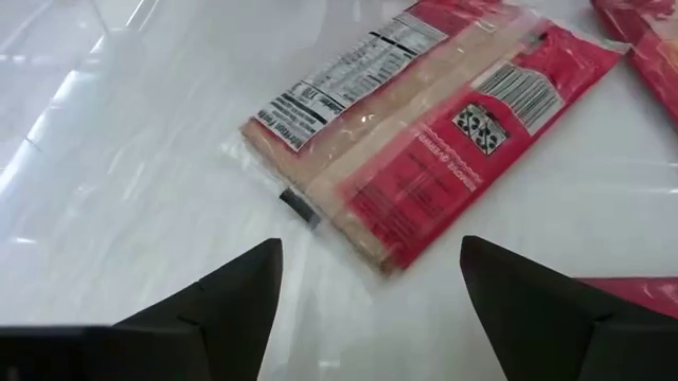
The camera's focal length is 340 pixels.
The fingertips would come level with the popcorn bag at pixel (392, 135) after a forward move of 0.061 m.
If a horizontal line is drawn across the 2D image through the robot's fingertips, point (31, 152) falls above it.
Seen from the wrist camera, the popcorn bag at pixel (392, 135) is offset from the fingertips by 0.013 m to the right.
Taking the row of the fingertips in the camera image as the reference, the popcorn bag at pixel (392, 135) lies above it.
